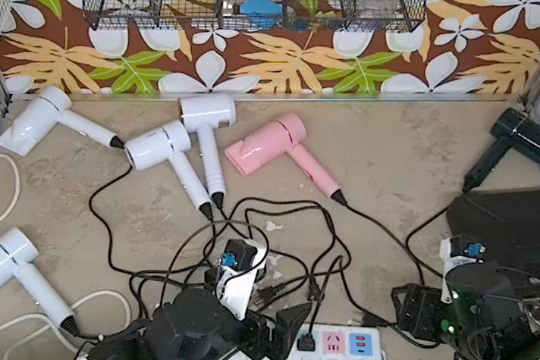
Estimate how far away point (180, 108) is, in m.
1.124
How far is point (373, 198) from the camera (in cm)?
106.9
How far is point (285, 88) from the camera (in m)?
1.266
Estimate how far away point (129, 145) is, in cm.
108.5
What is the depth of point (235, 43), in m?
1.163
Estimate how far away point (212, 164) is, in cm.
107.6
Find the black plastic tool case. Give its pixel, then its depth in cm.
(538, 242), 94.2 cm
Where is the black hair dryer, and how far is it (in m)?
(514, 127), 1.110 m
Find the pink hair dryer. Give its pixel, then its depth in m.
(281, 137), 1.094 m
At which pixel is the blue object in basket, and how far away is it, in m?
(265, 12), 0.957 m
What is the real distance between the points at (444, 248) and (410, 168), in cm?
37.0
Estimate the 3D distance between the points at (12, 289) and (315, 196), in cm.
56.6
